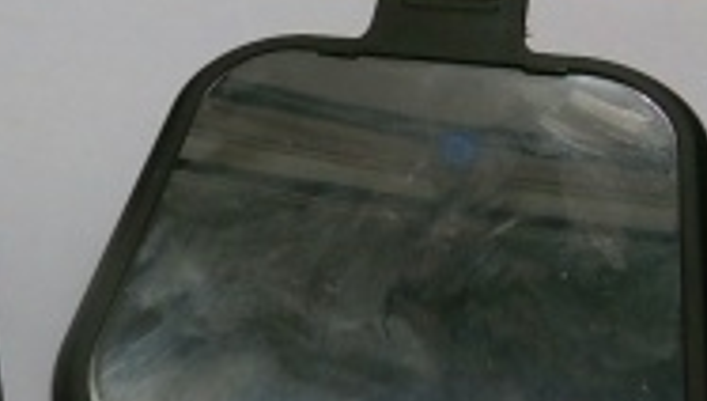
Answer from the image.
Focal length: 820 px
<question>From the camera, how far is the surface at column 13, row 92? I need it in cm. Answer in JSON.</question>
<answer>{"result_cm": 25.6}</answer>
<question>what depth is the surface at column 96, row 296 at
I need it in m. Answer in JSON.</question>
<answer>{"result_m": 0.099}</answer>
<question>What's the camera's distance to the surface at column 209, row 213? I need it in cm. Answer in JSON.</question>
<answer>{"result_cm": 10.5}</answer>
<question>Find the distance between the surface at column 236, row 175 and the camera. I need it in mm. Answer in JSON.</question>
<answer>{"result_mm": 109}</answer>
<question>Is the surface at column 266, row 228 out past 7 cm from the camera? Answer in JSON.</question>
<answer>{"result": true}</answer>
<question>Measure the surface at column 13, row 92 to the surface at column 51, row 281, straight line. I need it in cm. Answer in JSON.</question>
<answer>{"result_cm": 7.8}</answer>
